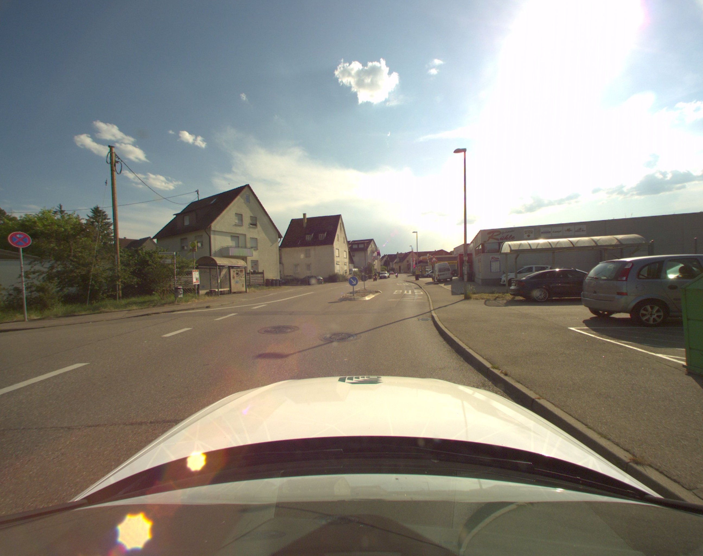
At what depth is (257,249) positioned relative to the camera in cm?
3244

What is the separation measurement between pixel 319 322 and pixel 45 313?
13.0 metres

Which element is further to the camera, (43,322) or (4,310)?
(4,310)

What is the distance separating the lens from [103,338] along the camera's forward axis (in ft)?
23.8

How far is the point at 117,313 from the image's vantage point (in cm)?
1160

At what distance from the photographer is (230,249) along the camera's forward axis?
91.8 ft

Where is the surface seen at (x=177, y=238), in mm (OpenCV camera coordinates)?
(-20953, -4409, 30826)

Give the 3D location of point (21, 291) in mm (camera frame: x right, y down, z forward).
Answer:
(-15955, 705, 12547)

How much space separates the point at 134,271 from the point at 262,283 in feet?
38.8

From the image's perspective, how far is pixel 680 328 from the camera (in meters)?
3.53

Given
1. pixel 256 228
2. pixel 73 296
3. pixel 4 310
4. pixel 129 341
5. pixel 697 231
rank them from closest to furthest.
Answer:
1. pixel 129 341
2. pixel 4 310
3. pixel 73 296
4. pixel 697 231
5. pixel 256 228

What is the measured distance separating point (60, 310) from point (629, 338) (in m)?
19.6

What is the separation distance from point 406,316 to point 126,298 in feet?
60.2

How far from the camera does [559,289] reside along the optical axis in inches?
449

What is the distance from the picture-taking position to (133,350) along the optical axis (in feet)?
19.5

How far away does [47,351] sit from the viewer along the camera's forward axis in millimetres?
5931

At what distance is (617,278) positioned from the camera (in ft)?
20.5

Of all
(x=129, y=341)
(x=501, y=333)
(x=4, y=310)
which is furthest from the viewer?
(x=4, y=310)

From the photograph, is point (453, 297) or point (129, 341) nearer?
point (129, 341)

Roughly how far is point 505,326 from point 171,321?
36.2 feet

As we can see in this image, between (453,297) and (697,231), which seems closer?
(453,297)

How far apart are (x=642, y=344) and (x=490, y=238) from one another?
19.2 meters

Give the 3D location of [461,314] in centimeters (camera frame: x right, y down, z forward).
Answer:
(363, 129, 909)
